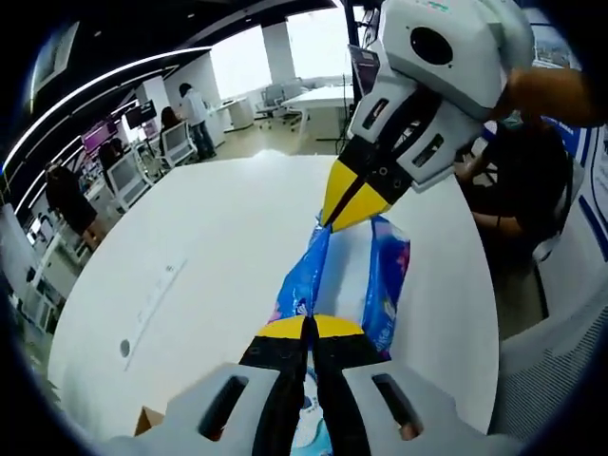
Please report the distance between the lens and the white table at 190,256. Give it in metres. Digits only. -> 0.360
The spot at 393,342 or the blue soft pack at 380,275: which one is farther away from the camera? -> spot at 393,342
The spot at 340,120: how much farther than the spot at 257,173 (metres)? Digits only. -> 1.925
Give the depth of the spot at 435,118 relative to the camera. Give it in metres. Digits only. -> 0.092
So which is further, the spot at 457,203 or the spot at 168,192? -> spot at 168,192
Can you measure the white table at 190,256 to the blue soft pack at 380,275 (metres)? Digits only. -> 0.377
How far is the spot at 449,243 from me, looking through this camera (metres)? Digits only. -> 0.294
